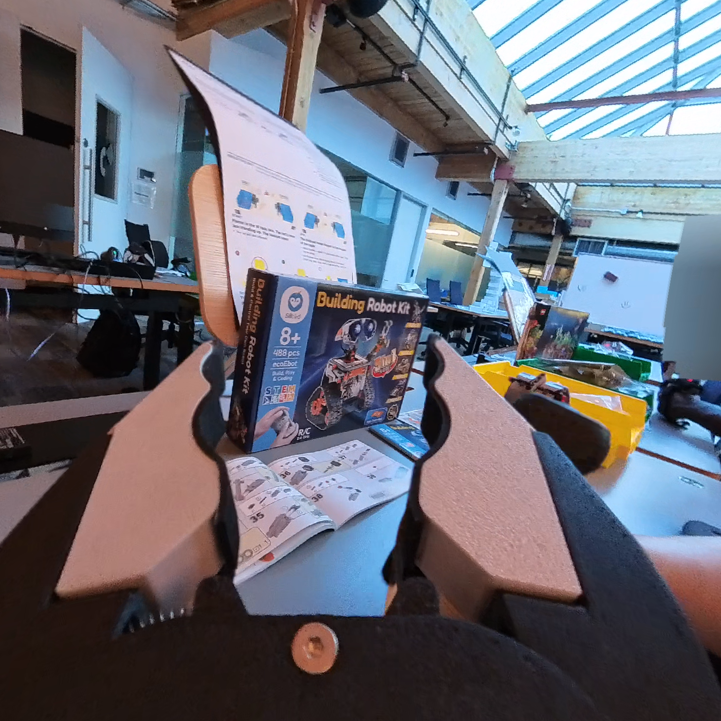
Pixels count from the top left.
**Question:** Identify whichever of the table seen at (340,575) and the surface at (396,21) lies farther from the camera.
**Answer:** The surface at (396,21)

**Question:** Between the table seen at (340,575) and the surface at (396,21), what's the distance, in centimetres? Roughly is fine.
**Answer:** 477 cm

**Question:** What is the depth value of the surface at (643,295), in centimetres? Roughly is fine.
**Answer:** 367 cm

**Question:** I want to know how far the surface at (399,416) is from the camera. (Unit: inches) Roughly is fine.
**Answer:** 29 in

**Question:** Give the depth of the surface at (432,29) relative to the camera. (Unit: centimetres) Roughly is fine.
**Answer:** 422 cm

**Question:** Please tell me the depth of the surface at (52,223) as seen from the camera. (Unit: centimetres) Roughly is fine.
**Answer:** 132 cm

